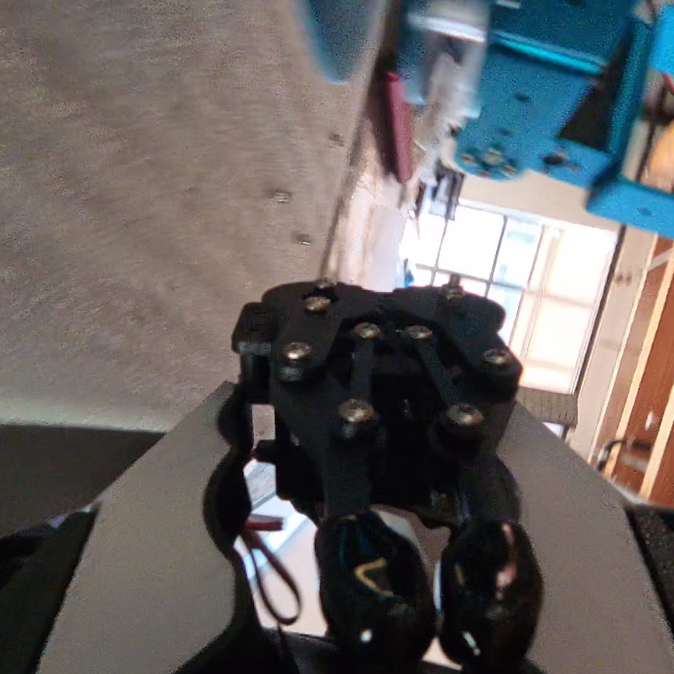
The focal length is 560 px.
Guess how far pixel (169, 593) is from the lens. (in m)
0.072m
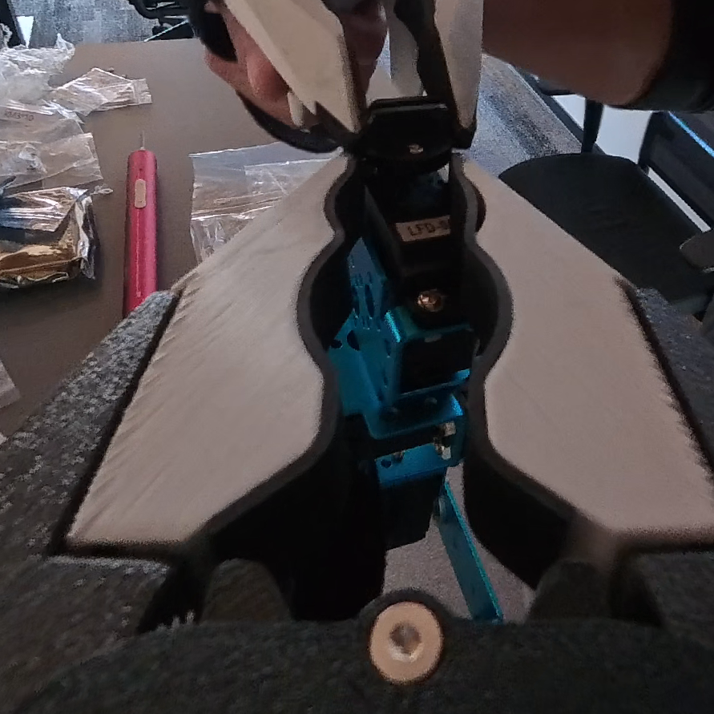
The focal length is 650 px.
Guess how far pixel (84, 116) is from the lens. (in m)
0.528m
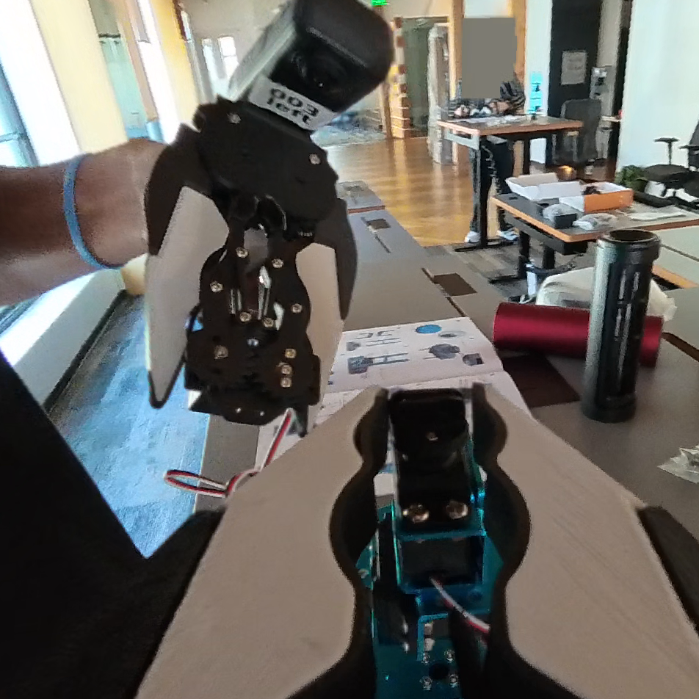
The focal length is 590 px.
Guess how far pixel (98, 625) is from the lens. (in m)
0.075m
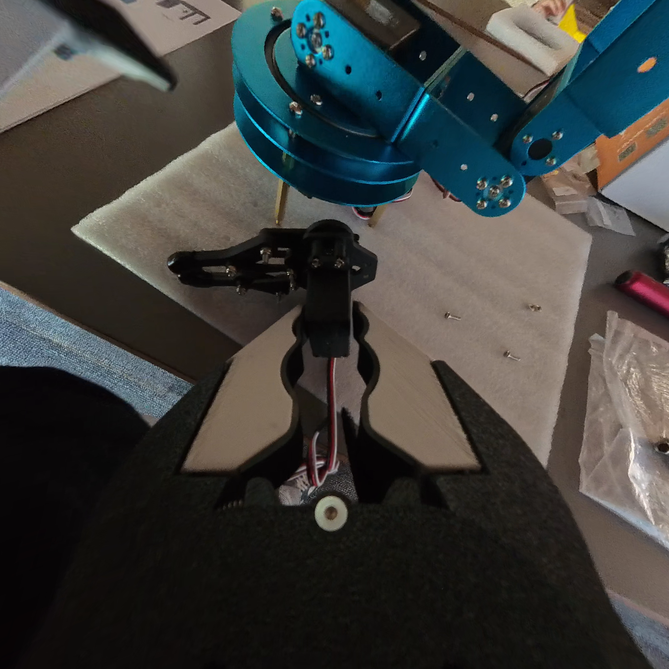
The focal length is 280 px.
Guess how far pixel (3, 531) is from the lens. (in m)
0.118m
